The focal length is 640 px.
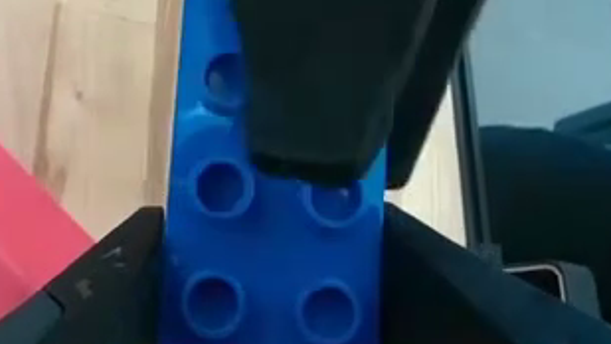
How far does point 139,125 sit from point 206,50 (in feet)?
0.614

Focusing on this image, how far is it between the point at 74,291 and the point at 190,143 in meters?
0.027

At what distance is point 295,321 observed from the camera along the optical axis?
89 millimetres

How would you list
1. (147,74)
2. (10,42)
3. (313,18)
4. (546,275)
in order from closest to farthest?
(313,18) → (10,42) → (147,74) → (546,275)

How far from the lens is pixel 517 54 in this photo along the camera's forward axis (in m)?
1.781

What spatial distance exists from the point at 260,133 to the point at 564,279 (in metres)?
0.287

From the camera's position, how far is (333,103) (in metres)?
0.067

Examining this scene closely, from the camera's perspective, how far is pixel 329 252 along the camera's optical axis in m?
0.092

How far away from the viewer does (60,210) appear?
17.6 cm

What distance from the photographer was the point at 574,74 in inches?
74.59

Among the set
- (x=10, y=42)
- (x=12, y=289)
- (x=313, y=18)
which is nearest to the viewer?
(x=313, y=18)

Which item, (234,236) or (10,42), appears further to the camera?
(10,42)

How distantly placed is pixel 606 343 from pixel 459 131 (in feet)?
1.061

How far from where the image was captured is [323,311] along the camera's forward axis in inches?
3.61

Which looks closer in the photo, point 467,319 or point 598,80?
point 467,319

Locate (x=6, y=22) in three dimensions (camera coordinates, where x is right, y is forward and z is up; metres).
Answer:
(-0.123, 0.245, 0.061)

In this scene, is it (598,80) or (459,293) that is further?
(598,80)

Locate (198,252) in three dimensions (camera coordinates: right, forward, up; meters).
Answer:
(-0.015, 0.089, -0.011)

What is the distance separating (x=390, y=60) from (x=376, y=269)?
0.131 feet

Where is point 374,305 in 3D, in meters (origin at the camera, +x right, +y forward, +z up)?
(0.009, 0.096, -0.019)

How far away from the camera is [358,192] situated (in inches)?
3.67

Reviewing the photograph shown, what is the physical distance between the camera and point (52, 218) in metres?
0.179

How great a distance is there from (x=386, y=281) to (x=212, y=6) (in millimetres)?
47
